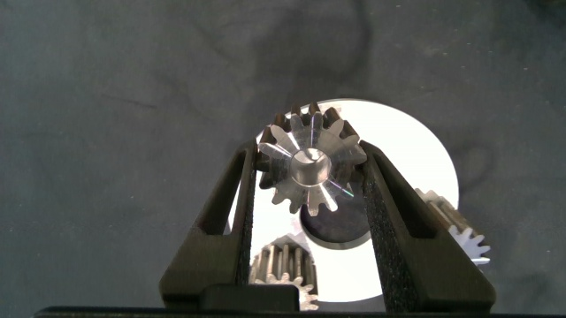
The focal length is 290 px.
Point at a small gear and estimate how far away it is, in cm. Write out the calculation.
Pixel: (315, 157)
Opposite edges: (302, 114), (326, 206)
Span in pixels = √((326 - 302)² + (206 - 114)²) = 95 px
Real span ≈ 3.7 cm
Distance = focal length × real span / span in pixels = 290 × 3.7 / 95 = 11.3 cm
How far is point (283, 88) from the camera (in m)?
0.15
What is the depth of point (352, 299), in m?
0.20
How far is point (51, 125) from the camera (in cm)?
16.4
